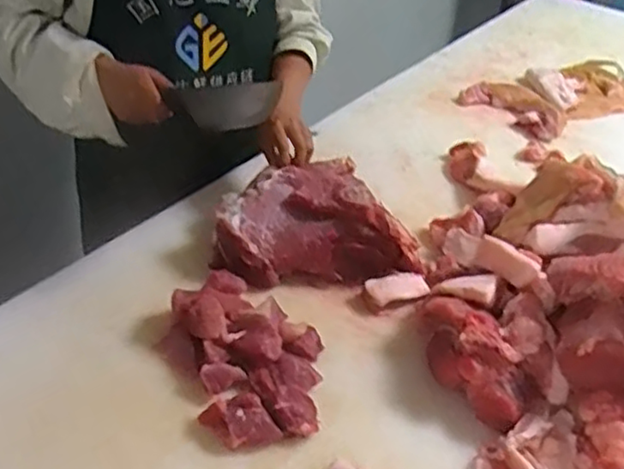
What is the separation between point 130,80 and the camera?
0.843 meters

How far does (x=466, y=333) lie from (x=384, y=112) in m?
0.625

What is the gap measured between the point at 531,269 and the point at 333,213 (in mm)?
245

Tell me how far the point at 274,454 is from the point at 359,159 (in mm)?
545

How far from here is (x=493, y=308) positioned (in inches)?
30.77

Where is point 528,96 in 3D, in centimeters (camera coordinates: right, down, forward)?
(39.3, -25.0, 121.5)

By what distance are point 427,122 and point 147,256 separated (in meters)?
0.611

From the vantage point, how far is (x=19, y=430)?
669 millimetres

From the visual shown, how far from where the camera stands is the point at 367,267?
0.845 meters

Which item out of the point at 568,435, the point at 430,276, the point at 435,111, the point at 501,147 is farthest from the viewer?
the point at 435,111

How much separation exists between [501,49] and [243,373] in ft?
3.357

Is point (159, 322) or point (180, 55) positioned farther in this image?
point (180, 55)

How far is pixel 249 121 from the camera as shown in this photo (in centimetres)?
78.7

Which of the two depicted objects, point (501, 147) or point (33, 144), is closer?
point (501, 147)

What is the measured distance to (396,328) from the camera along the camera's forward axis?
80.6 centimetres

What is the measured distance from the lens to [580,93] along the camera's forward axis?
1.281m

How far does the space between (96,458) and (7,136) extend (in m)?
0.827

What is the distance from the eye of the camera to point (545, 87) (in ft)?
4.182

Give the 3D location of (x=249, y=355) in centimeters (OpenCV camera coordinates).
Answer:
(-6.7, 13.0, 72.1)

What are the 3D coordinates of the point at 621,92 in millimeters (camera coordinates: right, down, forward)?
(597, -275, 1294)

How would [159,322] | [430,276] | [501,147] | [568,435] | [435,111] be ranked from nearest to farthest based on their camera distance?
[568,435] → [159,322] → [430,276] → [501,147] → [435,111]

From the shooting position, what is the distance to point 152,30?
88.9 cm

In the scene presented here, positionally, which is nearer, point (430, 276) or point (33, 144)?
point (430, 276)
